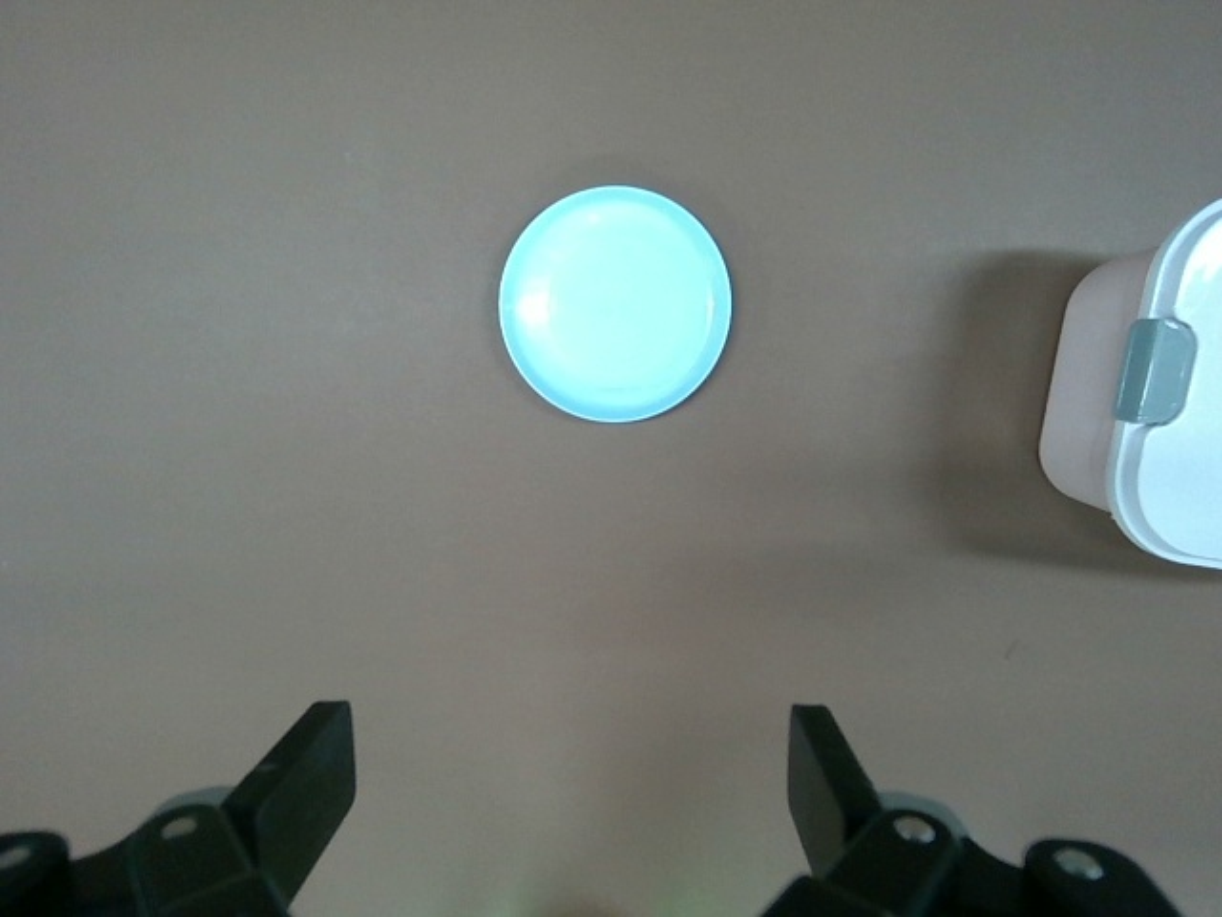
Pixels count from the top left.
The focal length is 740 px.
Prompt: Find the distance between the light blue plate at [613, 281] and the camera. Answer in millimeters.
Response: Maybe 601mm.

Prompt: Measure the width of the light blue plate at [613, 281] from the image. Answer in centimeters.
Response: I'd estimate 18.4cm.

